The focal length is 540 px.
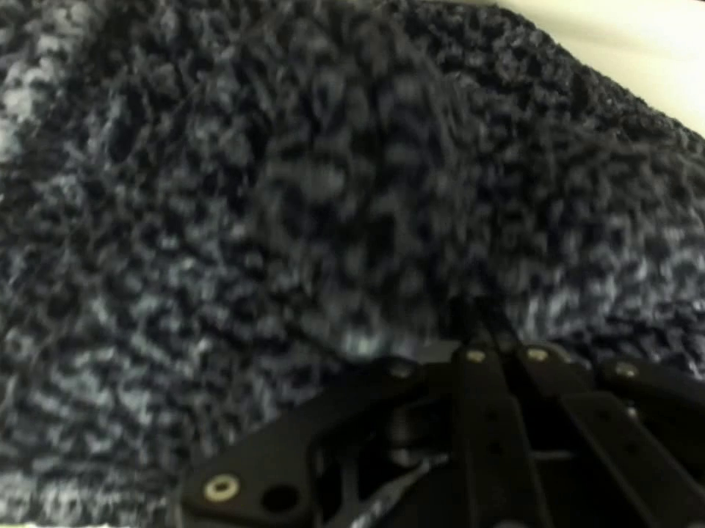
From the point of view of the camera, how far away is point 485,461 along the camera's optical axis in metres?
0.085

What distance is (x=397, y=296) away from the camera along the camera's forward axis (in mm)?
157

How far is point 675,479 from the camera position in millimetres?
77

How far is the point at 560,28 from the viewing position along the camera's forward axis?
0.278 m

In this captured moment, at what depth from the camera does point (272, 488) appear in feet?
0.287

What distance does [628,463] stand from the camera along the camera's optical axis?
0.273ft

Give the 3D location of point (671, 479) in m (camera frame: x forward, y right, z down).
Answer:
(0.077, 0.047, 0.032)

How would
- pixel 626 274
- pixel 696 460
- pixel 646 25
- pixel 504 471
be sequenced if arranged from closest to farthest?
pixel 504 471 → pixel 696 460 → pixel 626 274 → pixel 646 25

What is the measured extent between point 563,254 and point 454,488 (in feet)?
0.320

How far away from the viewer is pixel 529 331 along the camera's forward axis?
0.162 m

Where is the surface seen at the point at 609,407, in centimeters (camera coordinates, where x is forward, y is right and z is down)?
(9.8, 4.7, 2.7)

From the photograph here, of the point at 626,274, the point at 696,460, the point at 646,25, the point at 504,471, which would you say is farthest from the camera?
the point at 646,25

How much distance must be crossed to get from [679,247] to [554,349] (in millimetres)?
64

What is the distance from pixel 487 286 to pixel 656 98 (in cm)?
21.5

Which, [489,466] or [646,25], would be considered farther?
[646,25]

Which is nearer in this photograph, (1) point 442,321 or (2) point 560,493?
(2) point 560,493

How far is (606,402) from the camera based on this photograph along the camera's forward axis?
0.326 feet

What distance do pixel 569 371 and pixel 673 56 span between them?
25.4cm

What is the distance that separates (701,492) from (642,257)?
98 mm

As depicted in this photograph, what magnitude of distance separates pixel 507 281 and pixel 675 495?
0.094 meters

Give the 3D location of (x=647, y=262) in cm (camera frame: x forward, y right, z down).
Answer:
(15.8, 8.8, -0.1)

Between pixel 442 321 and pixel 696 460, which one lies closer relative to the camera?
pixel 696 460

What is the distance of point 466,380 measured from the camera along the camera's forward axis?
11.3 cm
